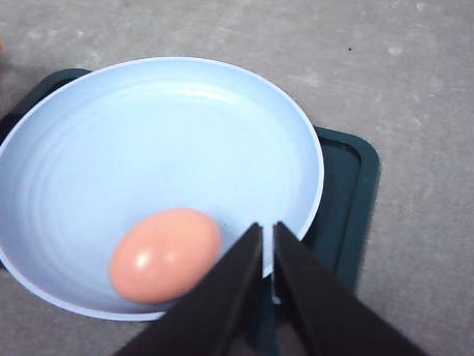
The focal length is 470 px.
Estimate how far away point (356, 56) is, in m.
0.424
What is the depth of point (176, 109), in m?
0.350
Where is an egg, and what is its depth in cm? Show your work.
Position in the image: (168, 251)
Edges: (124, 296), (205, 214)
Apparent span = sqrt((205 - 124)**2 + (296 - 214)**2) = 115 px
True span ~ 5.7 cm
Depth = focal length * true span / apparent span = 470 * 5.7 / 115 = 23.3 cm
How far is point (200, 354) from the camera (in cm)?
6.7
